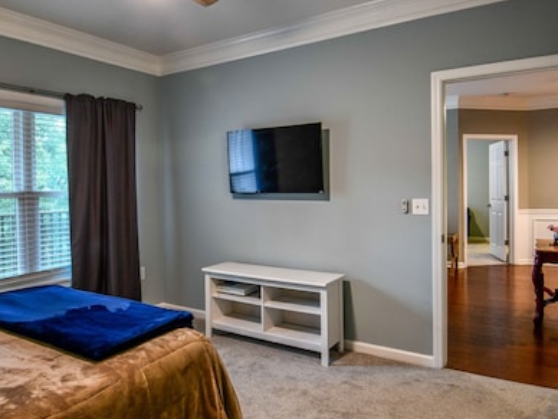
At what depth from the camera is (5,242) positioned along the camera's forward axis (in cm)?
335

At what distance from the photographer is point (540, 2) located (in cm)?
262

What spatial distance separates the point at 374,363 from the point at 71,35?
3.65 m

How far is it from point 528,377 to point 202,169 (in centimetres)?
319

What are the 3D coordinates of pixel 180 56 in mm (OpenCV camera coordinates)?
(-993, -1539, 4208)

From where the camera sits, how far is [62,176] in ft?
12.1

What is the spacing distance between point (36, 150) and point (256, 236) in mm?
2001

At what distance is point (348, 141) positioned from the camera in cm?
336

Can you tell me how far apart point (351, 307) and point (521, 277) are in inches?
151

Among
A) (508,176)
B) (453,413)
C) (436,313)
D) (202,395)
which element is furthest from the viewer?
(508,176)

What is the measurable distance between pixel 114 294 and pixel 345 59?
286cm

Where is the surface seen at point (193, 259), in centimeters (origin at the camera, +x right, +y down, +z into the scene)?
(-88, 51, 436)

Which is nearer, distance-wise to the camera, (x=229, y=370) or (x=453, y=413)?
(x=453, y=413)

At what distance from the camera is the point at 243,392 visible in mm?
2780

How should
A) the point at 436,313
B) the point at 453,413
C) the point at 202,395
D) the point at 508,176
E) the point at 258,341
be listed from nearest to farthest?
the point at 202,395
the point at 453,413
the point at 436,313
the point at 258,341
the point at 508,176

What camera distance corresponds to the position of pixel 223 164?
4.09 meters

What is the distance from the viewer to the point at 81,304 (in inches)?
92.0

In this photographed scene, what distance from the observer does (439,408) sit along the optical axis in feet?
8.34

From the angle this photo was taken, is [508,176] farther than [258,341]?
Yes

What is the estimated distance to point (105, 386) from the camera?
1564mm

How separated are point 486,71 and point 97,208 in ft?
10.8

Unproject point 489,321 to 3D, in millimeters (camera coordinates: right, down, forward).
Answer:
(2016, 1068, 4108)

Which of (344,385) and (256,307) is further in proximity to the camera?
(256,307)
